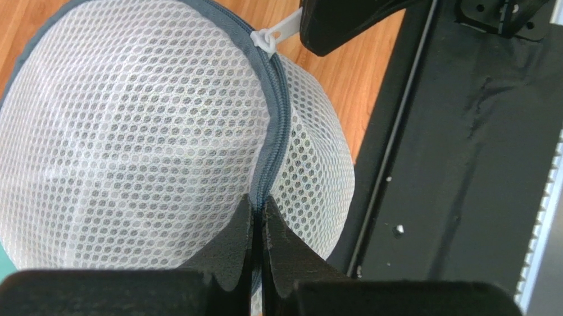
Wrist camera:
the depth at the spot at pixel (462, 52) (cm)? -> I'd say 28.8 centimetres.
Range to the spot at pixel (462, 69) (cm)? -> Estimated at 28.7 centimetres.
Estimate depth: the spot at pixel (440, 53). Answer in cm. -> Looks like 28.7 centimetres.
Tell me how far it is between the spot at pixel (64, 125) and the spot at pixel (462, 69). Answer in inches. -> I get 10.8 inches.
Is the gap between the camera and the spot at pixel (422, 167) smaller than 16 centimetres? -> No.
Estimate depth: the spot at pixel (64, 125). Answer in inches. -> The depth is 5.6 inches.
